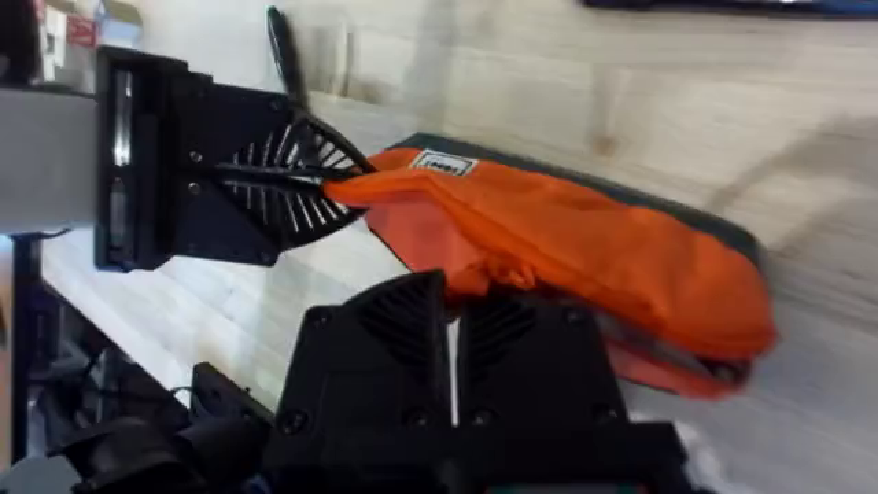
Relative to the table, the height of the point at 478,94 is 0.0 inches.
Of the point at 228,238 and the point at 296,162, the point at 228,238 is higher.
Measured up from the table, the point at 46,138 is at 7.7 inches.
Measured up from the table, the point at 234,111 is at 5.1 inches.
